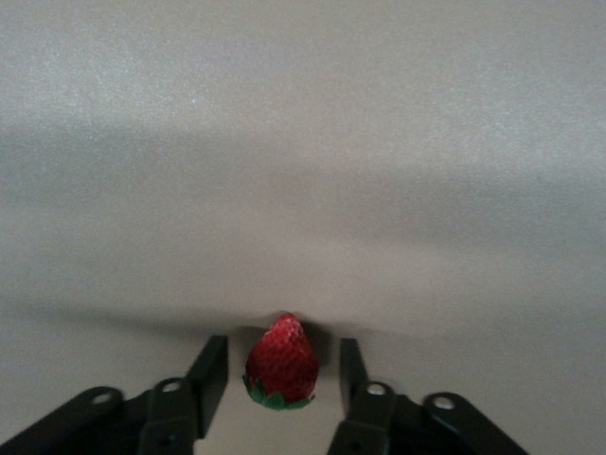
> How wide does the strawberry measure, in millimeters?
Approximately 30 mm
